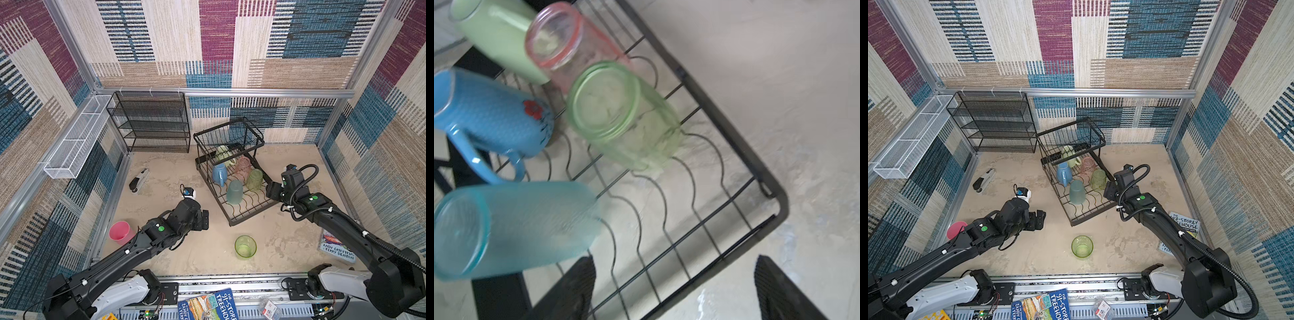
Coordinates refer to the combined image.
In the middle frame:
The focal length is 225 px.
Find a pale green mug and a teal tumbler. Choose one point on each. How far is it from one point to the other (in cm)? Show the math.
Pale green mug: at (496, 26), depth ≈ 25.8 cm
Teal tumbler: at (510, 227), depth ≈ 16.5 cm
Offset across the image ≈ 20.1 cm
Depth offset = 25.8 - 16.5 = 9.3 cm
Total distance = sqrt(offset across the image^2 + depth offset^2) = sqrt(20.1^2 + 9.3^2) = 22.1 cm
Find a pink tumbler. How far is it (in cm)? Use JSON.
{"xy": [566, 41], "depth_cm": 21.6}
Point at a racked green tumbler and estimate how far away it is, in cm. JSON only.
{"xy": [621, 117], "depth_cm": 17.4}
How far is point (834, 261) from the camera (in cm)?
20.2
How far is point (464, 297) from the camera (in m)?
0.315
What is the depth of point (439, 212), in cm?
17.0
